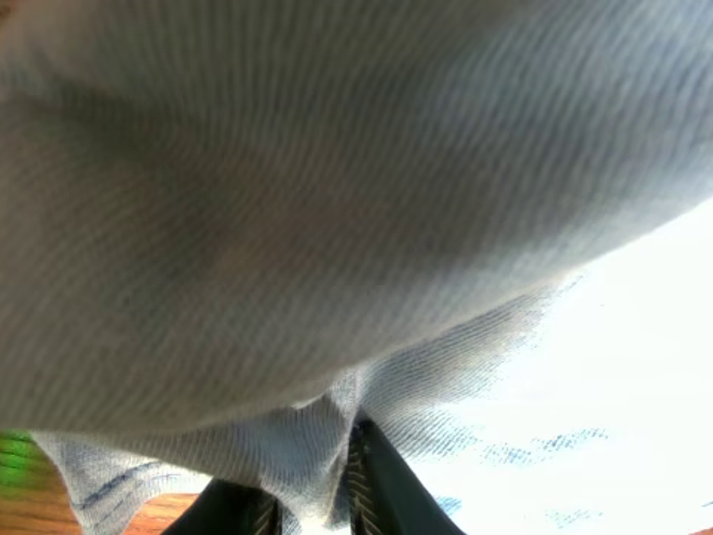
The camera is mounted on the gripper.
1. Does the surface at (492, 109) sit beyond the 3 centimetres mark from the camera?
yes
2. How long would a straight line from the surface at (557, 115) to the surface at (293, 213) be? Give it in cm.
3.0 centimetres
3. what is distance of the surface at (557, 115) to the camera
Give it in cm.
5.2 centimetres
